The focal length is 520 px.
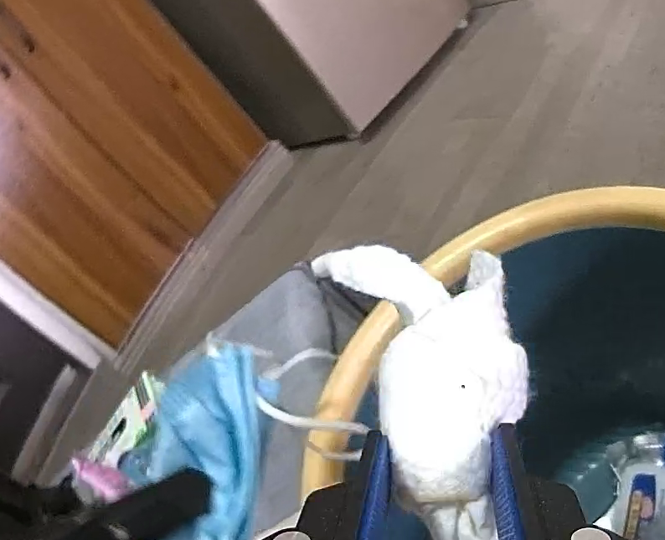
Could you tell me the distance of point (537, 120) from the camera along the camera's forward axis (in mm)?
783

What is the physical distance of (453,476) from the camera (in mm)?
105

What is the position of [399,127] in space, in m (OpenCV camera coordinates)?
(0.131, -0.299, 1.049)

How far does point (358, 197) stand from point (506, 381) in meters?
0.855

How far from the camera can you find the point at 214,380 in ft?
0.610

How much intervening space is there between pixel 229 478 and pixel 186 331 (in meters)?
0.934

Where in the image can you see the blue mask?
(217, 425)

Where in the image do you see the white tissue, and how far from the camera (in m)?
[455,409], 0.109 m

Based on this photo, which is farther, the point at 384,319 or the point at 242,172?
the point at 242,172

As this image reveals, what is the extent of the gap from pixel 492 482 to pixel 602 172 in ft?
2.069

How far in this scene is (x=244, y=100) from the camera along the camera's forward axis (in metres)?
1.218

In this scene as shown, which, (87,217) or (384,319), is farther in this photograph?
(87,217)

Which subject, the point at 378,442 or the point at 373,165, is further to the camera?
the point at 373,165

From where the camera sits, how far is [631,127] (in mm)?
639

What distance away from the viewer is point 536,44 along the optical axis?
96.6 centimetres

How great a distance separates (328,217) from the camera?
0.973m

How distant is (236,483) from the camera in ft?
0.548

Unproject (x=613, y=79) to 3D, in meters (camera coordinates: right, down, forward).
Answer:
(0.455, -0.339, 0.737)
